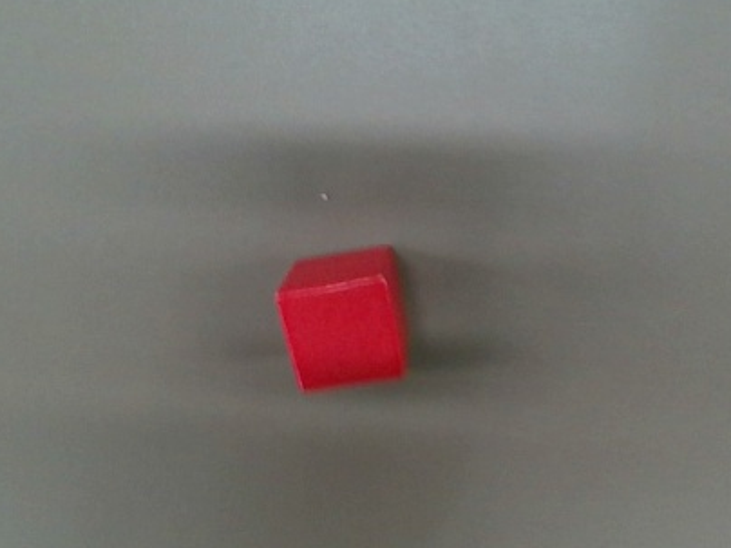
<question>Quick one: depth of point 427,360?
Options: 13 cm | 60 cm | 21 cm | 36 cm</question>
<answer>36 cm</answer>
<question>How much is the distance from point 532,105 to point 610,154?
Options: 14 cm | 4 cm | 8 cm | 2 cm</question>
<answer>4 cm</answer>
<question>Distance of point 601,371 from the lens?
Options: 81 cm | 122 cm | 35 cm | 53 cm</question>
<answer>35 cm</answer>
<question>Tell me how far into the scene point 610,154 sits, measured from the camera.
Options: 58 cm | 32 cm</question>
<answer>32 cm</answer>
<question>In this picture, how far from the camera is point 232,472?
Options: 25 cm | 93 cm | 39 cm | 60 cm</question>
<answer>39 cm</answer>
